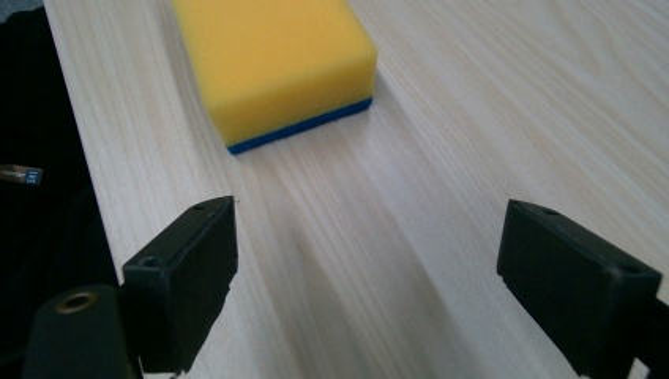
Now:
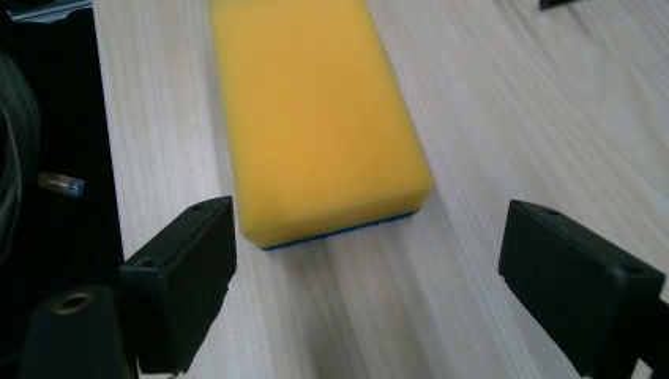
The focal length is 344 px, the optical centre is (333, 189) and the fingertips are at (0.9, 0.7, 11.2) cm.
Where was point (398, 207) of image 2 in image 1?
[351, 90]
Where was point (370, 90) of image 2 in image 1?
out of view
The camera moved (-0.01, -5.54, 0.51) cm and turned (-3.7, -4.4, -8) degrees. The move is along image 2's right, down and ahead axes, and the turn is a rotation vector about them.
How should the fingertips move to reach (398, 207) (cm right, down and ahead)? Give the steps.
In image 1: (351, 90)
Lens distortion: small
With the camera's turn undone = (351, 90) rotated by (3.7, 4.4, 8) degrees = (394, 70)
Parallax in y = 70 - 207 = -137 px
Pixels from centre = 70 - 189 = -119 px
Depth = (focal length × move down - pixels from centre × move ahead) / parallax = (344 × (-5.54) - (-119) × 0.51) / (-137) = (-1905.76 - (-60.69)) / (-137) = -1845.07 / (-137) = 13.5 cm
Right of the camera = (x - centre x) × depth / focal length = (398 - 333) × 13.5 / 344 = 2.6 cm
Down from the camera = (y - centre y) × depth / focal length = (207 - 189) × 13.5 / 344 = 0.7 cm
From the fingertips = (right, down, depth) - fingertips = (2.6, 0.7, 13.5) - (0.9, 0.7, 11.2) = (1.7, 0.0, 2.3) cm
Would the fingertips close on that exact spot? no
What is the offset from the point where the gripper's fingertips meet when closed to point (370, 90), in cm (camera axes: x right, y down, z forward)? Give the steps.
In image 1: out of view, so can't triangulate
Depth ≈ 13.3 cm
Right of the camera = (x - centre x) × depth / focal length = (370 - 333) × 13.3 / 344 = 1.4 cm
Down from the camera = (y - centre y) × depth / focal length = (90 - 189) × 13.3 / 344 = -3.8 cm
From the fingertips = (right, down, depth) - fingertips = (1.4, -3.8, 13.3) - (0.9, 0.7, 11.2) = (0.5, -4.5, 2.1) cm
Would the fingertips close on that exact spot? no
